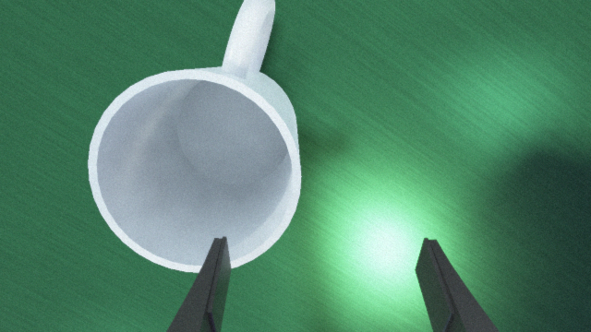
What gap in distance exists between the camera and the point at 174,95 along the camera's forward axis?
0.201 m

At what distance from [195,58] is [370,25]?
0.345 ft

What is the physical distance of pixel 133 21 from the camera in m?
0.224

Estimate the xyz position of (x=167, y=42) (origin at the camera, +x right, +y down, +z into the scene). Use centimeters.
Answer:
(-7.5, -7.2, 22.7)

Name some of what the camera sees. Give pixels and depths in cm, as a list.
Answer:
- mug (201, 156): 24.1 cm

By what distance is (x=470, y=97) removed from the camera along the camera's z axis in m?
0.237

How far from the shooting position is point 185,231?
0.172 meters

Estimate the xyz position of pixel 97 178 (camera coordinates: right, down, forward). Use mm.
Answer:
(-71, 4, 139)

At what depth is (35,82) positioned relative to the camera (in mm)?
232

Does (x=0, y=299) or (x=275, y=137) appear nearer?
(x=275, y=137)

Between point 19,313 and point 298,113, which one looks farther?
point 19,313

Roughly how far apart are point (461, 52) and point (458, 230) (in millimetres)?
116

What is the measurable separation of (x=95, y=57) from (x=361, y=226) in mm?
196

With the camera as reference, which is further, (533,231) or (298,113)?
(533,231)

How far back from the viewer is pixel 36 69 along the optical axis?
0.230 meters

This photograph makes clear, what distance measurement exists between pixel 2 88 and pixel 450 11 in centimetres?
27.0

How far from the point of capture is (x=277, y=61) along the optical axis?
23.0 centimetres

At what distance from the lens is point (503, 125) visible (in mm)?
242
